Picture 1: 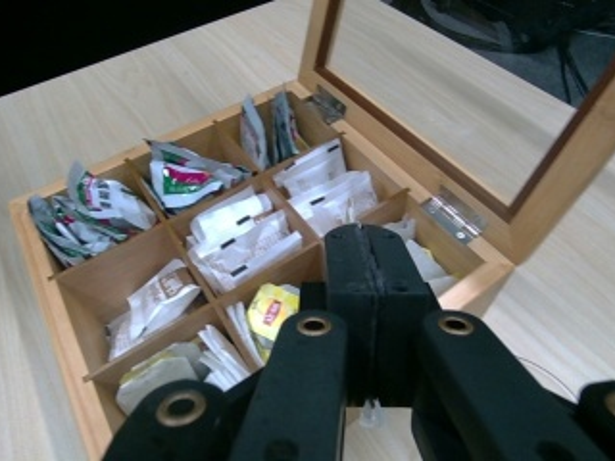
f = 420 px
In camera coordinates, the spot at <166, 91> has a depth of 474 millimetres.
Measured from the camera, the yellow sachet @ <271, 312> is 234 millimetres away.
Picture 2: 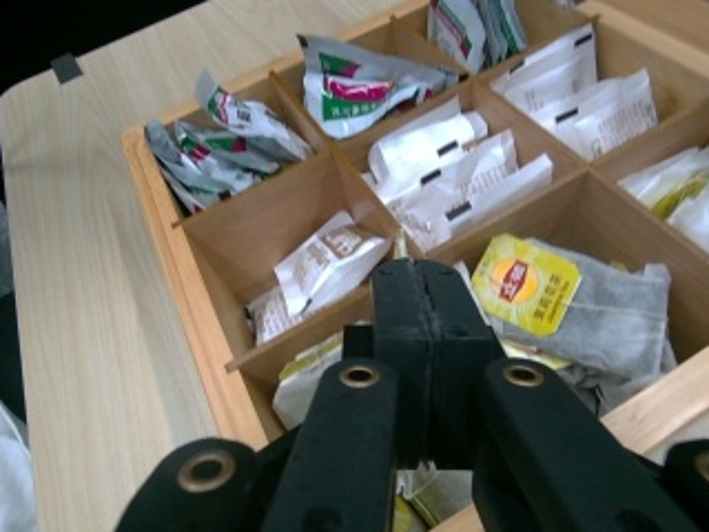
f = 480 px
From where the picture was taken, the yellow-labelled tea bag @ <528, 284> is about 159 millimetres away.
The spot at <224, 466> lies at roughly 57 millimetres from the camera.
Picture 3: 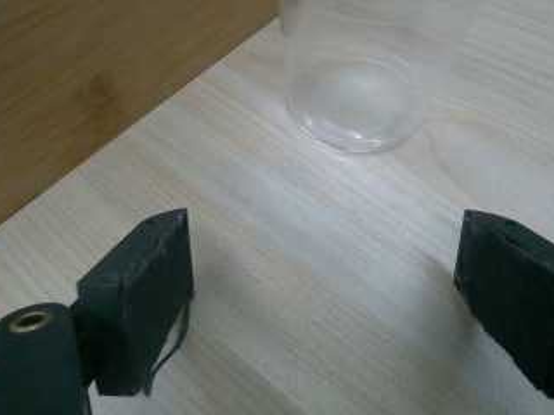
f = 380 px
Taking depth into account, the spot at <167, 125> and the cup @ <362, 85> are 72 millimetres apart.
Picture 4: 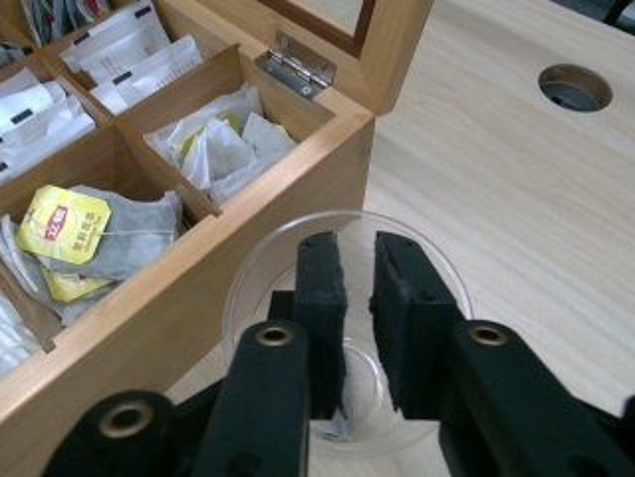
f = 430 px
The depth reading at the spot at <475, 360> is 65 millimetres.
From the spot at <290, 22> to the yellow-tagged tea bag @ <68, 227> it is 132 millimetres.
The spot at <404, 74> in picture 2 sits 215 millimetres from the camera.
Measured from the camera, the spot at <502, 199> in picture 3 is 115 millimetres away.
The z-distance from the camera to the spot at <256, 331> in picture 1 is 231 millimetres.
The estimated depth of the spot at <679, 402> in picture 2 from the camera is 119 millimetres.
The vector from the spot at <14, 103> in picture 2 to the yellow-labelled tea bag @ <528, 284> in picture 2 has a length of 465 millimetres.
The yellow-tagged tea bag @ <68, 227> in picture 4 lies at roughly 173 millimetres from the camera.
